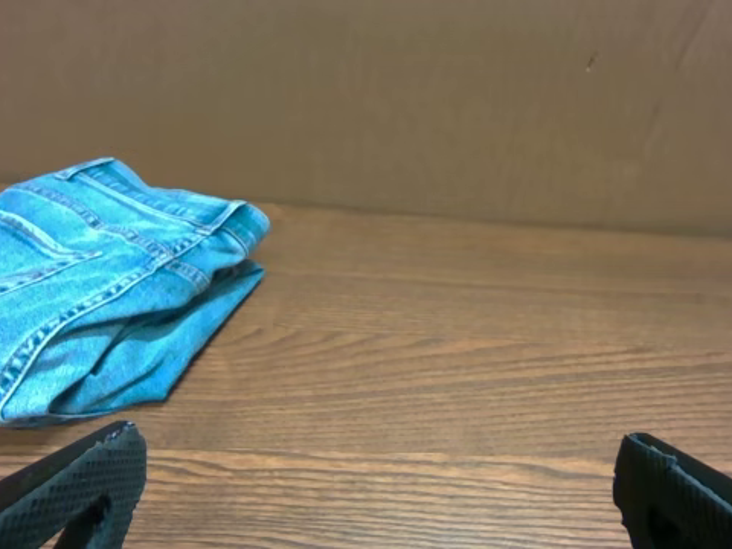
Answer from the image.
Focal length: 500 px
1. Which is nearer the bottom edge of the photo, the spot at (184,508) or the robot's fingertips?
the spot at (184,508)
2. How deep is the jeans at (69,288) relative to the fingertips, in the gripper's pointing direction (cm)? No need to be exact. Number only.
20
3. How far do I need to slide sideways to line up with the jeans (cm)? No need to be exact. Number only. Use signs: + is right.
-20
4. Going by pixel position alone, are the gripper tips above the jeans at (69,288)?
no
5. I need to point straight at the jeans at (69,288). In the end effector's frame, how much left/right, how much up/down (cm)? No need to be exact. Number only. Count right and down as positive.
(-20, 7)
